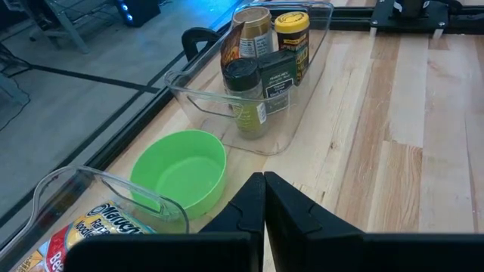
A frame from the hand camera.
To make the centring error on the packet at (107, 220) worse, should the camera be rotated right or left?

right

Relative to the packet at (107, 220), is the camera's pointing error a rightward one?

yes

